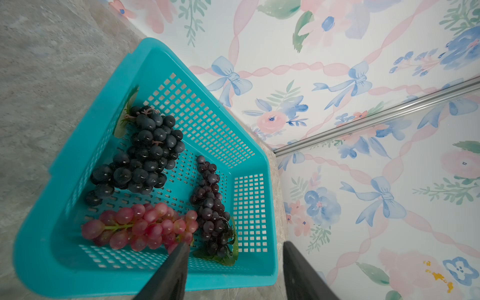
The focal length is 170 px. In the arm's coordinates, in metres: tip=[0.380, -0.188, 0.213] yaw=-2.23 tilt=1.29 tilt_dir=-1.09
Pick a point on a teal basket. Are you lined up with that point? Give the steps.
Teal basket: pixel (62, 267)
Spot straight below the gripper: (124, 259)
Offset right in the image ~ -0.052 m
Offset up in the image ~ -0.008 m
Image right, in the arm's axes = (cos(yaw), sin(yaw)) = (cos(-2.23), sin(-2.23)) = (-0.612, -0.790)
Image up, in the arm's axes = (-sin(yaw), cos(yaw)) = (0.790, -0.612)
Move = offset right * image right + offset up * image up = -0.052 * (-0.612, -0.790) + (-0.008) * (0.790, -0.612) = (0.026, 0.046) m
Goal = tip + move = (0.380, -0.188) + (0.026, 0.046) = (0.406, -0.142) m
Distance to move = sqrt(0.026**2 + 0.046**2) = 0.053 m
Lined up (within 0.02 m)? 0.053 >= 0.02, so no
